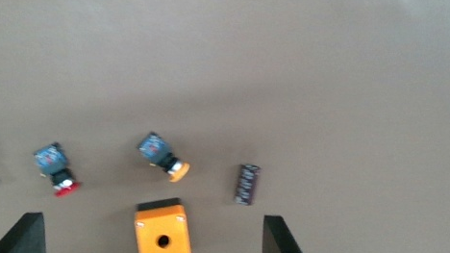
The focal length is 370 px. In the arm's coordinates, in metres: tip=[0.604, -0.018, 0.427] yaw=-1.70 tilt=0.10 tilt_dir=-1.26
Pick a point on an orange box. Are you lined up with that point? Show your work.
Orange box: pixel (162, 222)
Spot straight below the gripper: (147, 107)
Gap right in the picture ≈ 0.018 m
Gap up in the picture ≈ -0.167 m
Picture right, in the arm's axes = (cos(yaw), sin(yaw)) = (cos(-1.70), sin(-1.70)) = (-0.129, -0.992)
Picture up, in the arm's axes = (-sin(yaw), cos(yaw)) = (0.992, -0.129)
Move = gap right · picture right + gap up · picture up = 0.018 · (-0.129, -0.992) + (-0.167) · (0.992, -0.129) = (-0.168, 0.004) m
Target = tip + move = (0.604, -0.018) + (-0.168, 0.004) = (0.436, -0.014) m
Distance to move = √((-0.168)² + 0.004²) = 0.168 m
Lined up (within 0.02 m)? 0.168 ≥ 0.02, so no
